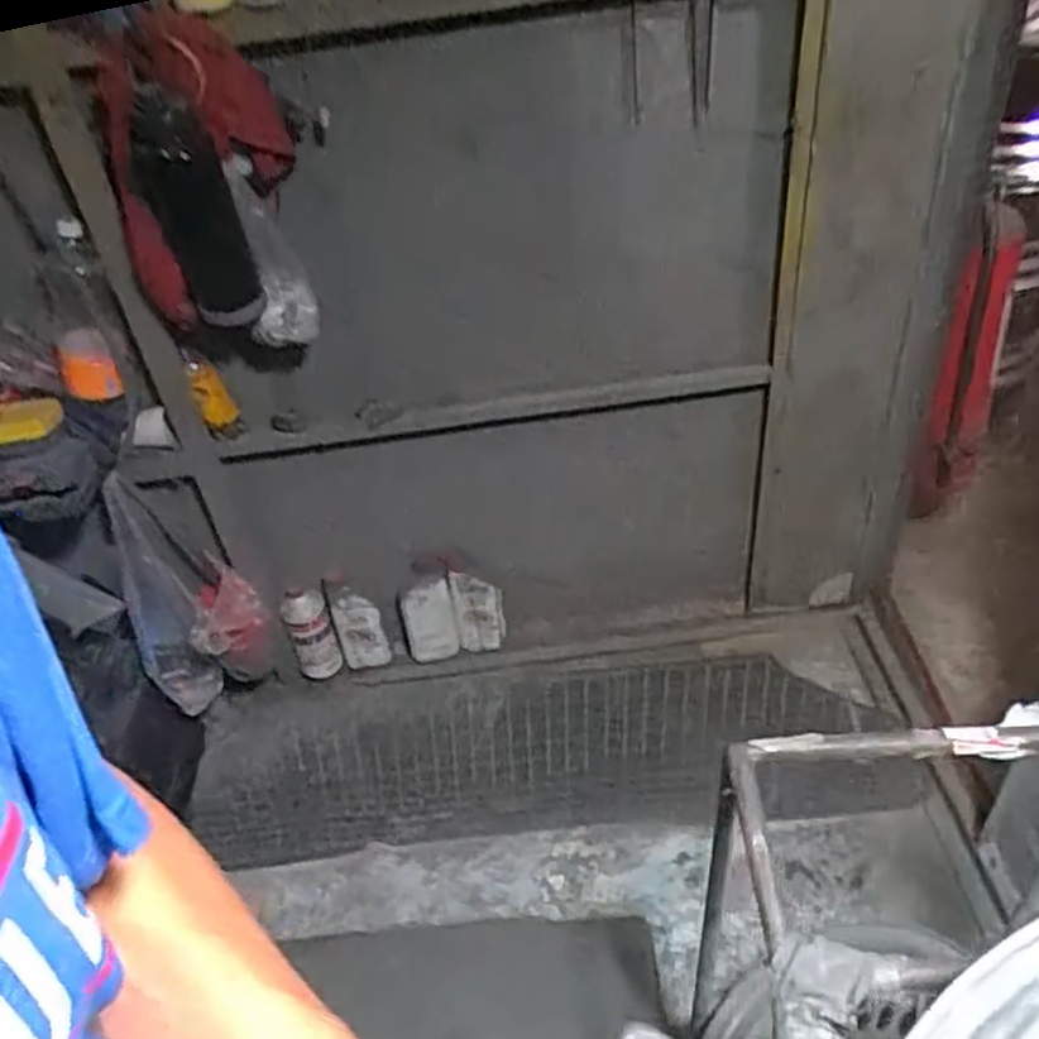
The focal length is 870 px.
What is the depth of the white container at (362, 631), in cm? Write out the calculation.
Edges: (338, 582), (365, 670)
Real span ~ 18.0 cm
Span in the image = sqrt((365 - 338)**2 + (670 - 582)**2) = 92 px
Distance from the camera = focal length * real span / span in the image = 870 * 18.0 / 92 = 170.2 cm
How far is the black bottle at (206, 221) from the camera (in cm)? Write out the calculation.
Edges: (140, 89), (249, 327)
Real span ~ 32.6 cm
Span in the image = sqrt((249 - 140)**2 + (327 - 89)**2) = 262 px
Distance from the camera = focal length * real span / span in the image = 870 * 32.6 / 262 = 108.3 cm
